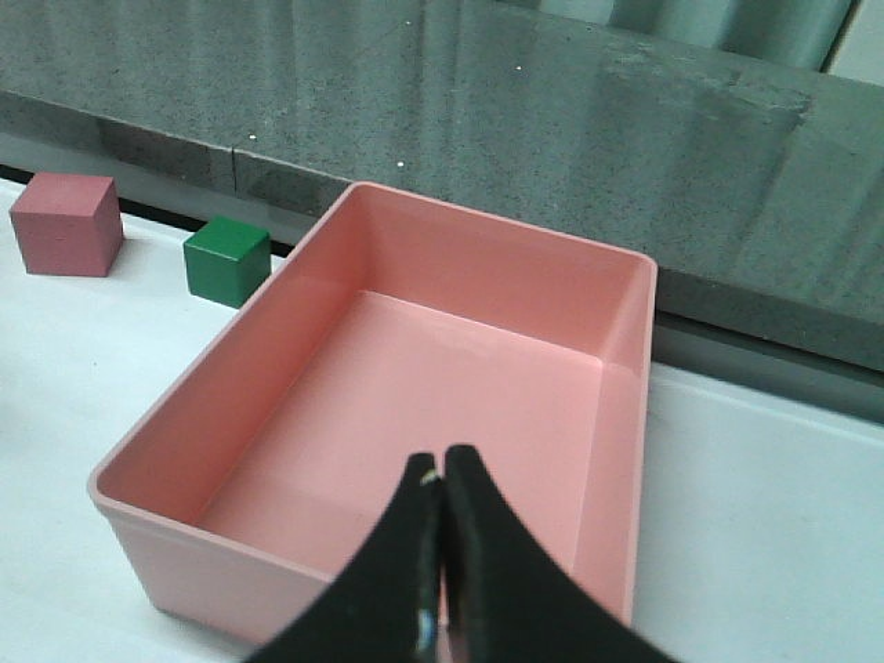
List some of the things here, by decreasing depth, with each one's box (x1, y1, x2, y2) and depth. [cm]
pink plastic bin: [90, 184, 656, 642]; 55.5 cm
red cube: [10, 173, 124, 276]; 52.5 cm
green cube: [184, 215, 271, 308]; 52.4 cm

